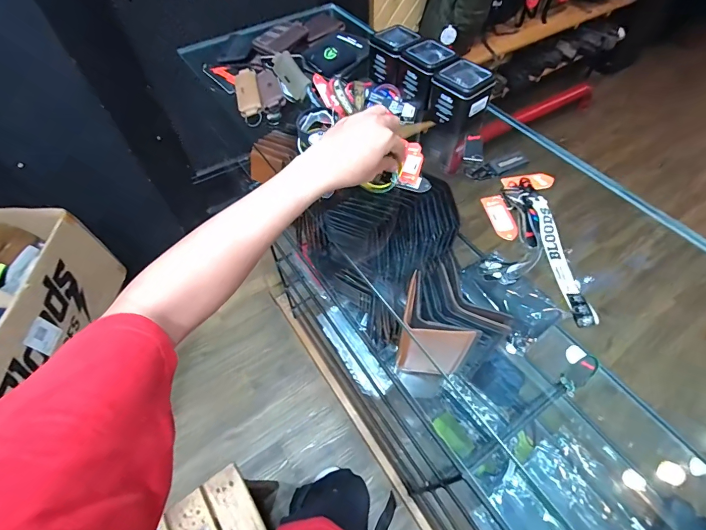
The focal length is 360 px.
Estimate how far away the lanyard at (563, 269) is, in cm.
45.2
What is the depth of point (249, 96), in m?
0.636
